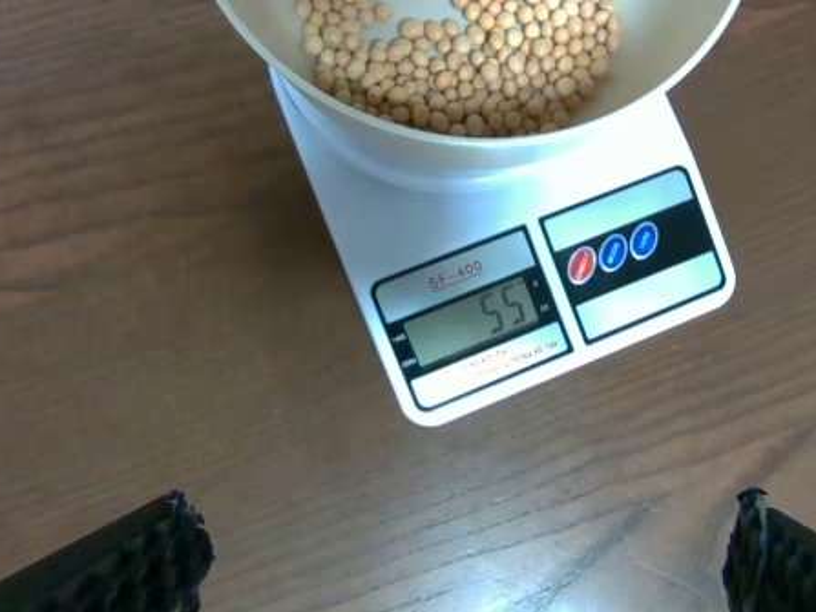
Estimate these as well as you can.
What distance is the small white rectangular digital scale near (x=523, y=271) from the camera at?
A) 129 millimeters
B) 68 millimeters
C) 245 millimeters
C

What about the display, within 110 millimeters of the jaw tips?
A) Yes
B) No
B

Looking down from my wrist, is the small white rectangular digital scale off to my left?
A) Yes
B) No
B

